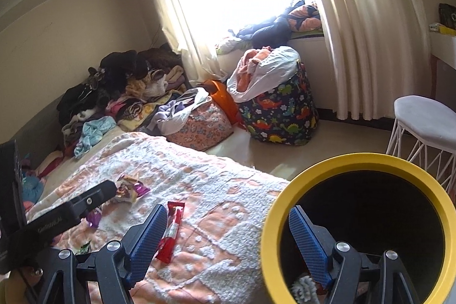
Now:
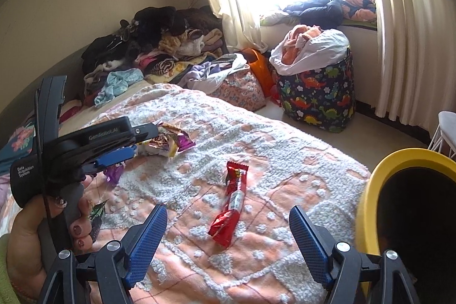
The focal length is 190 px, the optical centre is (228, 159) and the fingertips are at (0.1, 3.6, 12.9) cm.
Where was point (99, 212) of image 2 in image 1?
[86, 249]
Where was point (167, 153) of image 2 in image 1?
[130, 199]
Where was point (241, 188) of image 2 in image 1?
[176, 221]
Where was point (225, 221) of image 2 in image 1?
[161, 245]
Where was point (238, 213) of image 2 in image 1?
[172, 239]
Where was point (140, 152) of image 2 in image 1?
[111, 200]
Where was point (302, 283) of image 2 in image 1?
[226, 287]
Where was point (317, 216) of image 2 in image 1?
[235, 235]
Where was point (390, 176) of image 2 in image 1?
[306, 191]
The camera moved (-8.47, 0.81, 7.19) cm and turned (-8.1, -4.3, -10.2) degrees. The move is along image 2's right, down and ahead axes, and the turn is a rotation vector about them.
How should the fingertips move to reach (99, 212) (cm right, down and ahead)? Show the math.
In image 1: (86, 249)
Lens distortion: too large to triangulate
Estimated depth: about 21.2 cm
Right of the camera: about -18.0 cm
Down from the camera: about 7.4 cm
From the fingertips = (right, down, depth) - fingertips = (-18.0, 7.4, 21.2) - (0.1, 3.6, 12.9) = (-18.1, 3.8, 8.3) cm
Between the fingers? no
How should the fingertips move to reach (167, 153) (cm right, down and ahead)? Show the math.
In image 1: (130, 199)
Lens distortion: too large to triangulate
Estimated depth: about 29.8 cm
Right of the camera: about -9.9 cm
Down from the camera: about -1.0 cm
From the fingertips = (right, down, depth) - fingertips = (-9.9, -1.0, 29.8) - (0.1, 3.6, 12.9) = (-10.0, -4.6, 16.9) cm
Between the fingers? no
